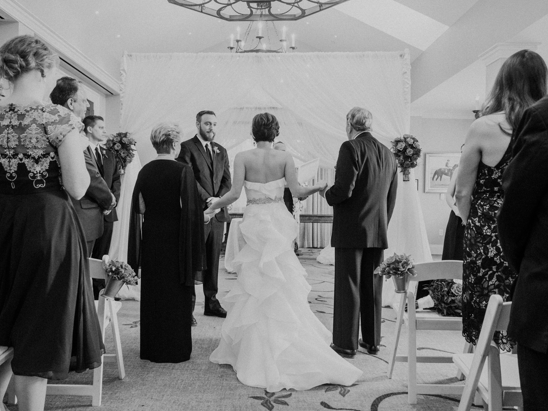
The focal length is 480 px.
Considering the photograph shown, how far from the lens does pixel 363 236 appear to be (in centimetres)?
332

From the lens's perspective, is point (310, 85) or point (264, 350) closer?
point (264, 350)

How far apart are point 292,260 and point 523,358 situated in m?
2.01

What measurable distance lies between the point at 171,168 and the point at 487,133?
2.01 metres

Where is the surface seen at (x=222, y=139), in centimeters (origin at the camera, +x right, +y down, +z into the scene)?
(-71, -92, 662)

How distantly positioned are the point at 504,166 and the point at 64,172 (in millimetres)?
1791

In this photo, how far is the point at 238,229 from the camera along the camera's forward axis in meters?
7.20

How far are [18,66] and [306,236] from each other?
9577mm

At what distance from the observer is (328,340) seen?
3185mm

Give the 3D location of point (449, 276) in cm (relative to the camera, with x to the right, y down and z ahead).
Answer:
(96, 39, 263)

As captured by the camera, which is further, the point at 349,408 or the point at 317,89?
the point at 317,89

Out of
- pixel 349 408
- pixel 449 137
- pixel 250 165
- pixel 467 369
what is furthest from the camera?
pixel 449 137

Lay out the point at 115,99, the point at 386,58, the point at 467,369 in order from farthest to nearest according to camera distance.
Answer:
the point at 115,99 > the point at 386,58 > the point at 467,369

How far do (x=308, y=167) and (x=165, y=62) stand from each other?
2.83 meters

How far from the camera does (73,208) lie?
1.97 metres

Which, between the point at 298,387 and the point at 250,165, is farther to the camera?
the point at 250,165

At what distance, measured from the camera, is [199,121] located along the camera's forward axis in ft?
14.6

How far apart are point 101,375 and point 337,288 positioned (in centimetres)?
166

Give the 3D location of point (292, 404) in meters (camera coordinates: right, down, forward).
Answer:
(0.10, 1.07, 2.56)

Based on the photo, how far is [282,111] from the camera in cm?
714

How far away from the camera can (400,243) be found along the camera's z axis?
5104 millimetres

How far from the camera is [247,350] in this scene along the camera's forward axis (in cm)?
298

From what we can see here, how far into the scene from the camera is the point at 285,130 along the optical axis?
667cm
